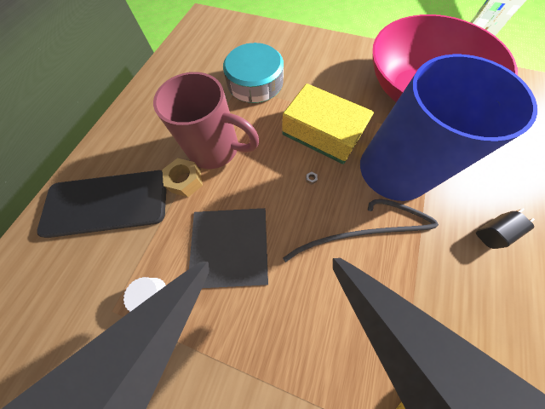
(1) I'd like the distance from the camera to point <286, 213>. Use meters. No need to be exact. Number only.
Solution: 0.24
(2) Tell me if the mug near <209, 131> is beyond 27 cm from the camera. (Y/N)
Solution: N.
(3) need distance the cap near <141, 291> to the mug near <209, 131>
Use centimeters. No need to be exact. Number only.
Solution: 17
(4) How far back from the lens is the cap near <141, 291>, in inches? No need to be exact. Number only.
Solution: 8
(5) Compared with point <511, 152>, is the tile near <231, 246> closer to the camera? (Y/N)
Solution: Y.
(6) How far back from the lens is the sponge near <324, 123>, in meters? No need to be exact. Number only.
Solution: 0.24
